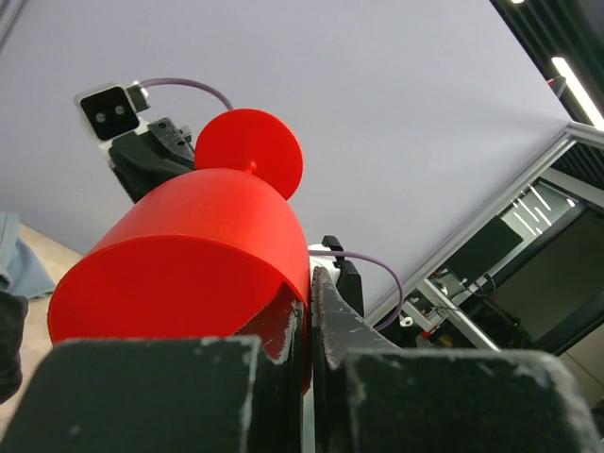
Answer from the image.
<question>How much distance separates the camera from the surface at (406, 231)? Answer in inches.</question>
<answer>About 37.5 inches.</answer>
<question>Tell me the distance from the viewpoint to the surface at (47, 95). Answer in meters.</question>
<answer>About 0.694 meters.</answer>
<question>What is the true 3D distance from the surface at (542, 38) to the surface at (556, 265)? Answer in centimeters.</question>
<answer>About 281.2 centimeters.</answer>
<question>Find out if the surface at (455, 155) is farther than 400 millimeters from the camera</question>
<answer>Yes.</answer>
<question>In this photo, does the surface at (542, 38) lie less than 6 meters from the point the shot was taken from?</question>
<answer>Yes.</answer>
